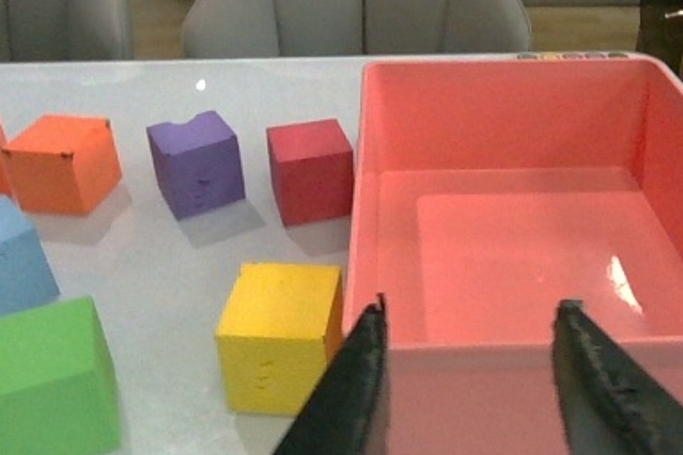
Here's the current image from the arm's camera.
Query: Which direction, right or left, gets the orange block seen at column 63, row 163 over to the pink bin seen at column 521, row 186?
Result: right
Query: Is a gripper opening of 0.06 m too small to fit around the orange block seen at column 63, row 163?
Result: yes
